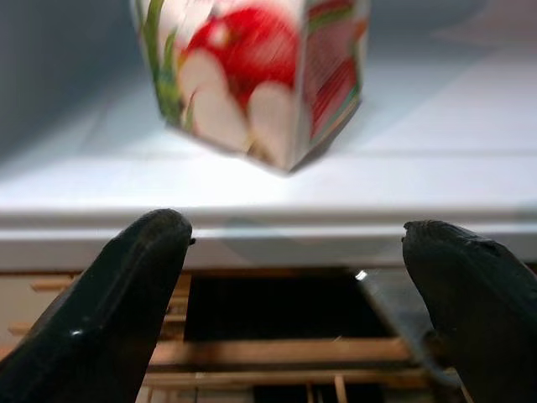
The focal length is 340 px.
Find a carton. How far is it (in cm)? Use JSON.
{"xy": [258, 77], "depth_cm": 11.3}
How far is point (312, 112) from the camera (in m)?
0.123
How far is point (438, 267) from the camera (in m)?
0.082
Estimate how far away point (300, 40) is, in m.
0.102
